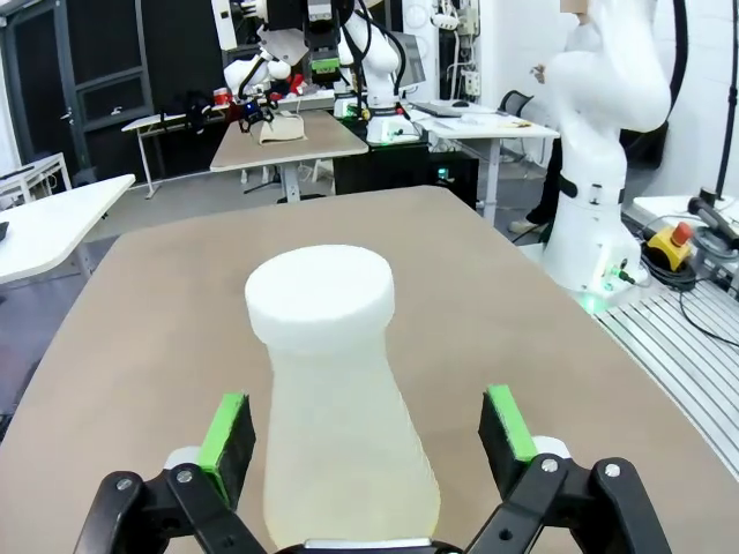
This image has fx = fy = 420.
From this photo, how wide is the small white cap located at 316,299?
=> 4.8 centimeters
